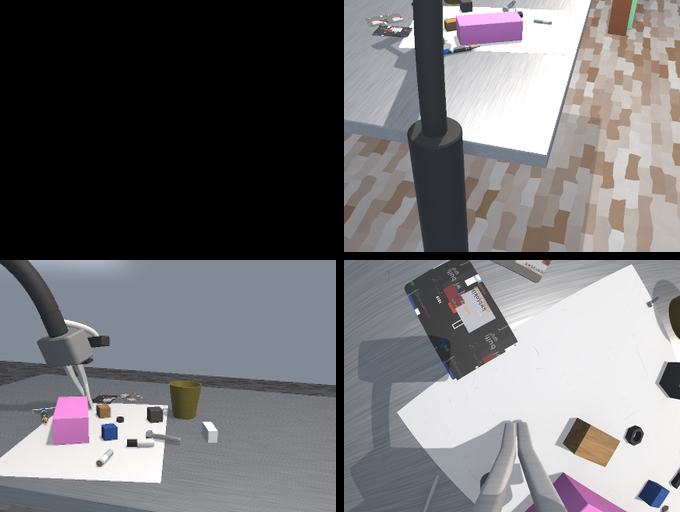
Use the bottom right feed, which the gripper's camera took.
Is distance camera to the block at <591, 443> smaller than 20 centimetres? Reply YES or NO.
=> YES
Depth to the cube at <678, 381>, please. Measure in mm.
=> Approx. 140 millimetres
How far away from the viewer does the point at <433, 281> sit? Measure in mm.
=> Approx. 127 millimetres
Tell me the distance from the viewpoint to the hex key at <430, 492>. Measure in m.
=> Approx. 0.140 metres
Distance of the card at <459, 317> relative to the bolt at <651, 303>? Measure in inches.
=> Approx. 6.9 inches
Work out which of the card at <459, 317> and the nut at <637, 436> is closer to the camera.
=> The card
